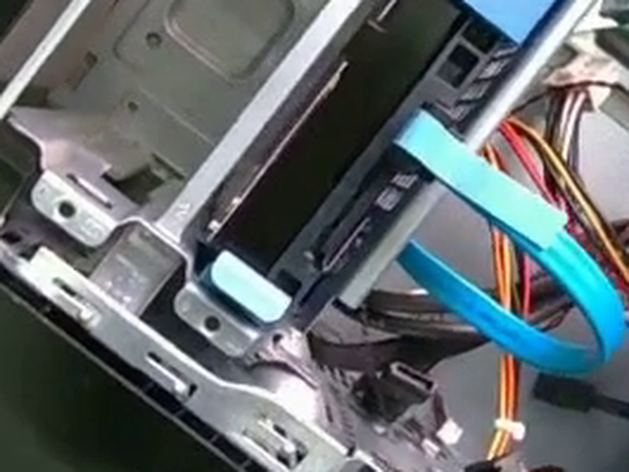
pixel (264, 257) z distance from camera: 19.0 centimetres.
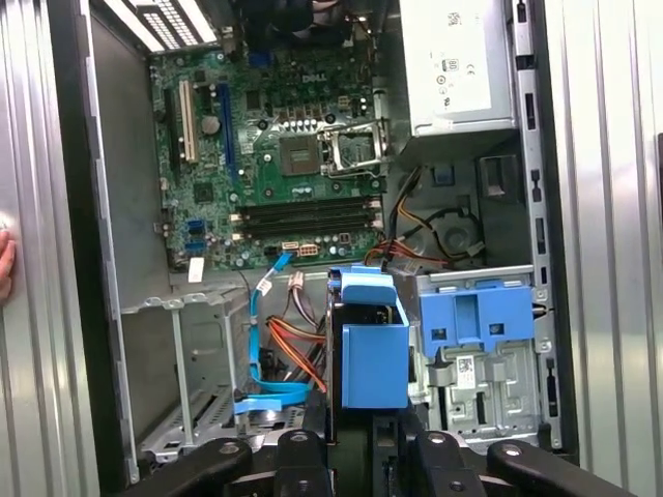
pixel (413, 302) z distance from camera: 32.2 centimetres.
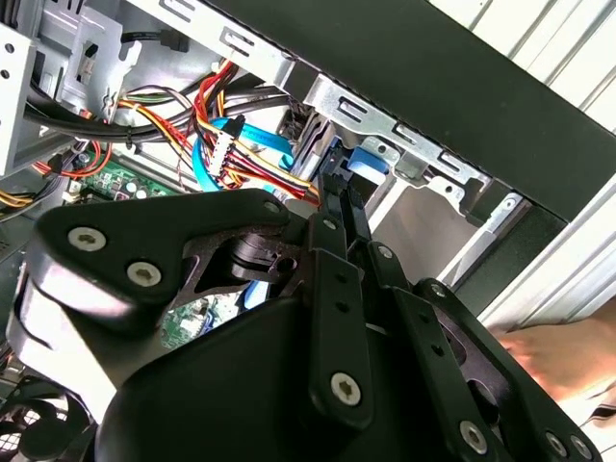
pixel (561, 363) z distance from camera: 38.6 centimetres.
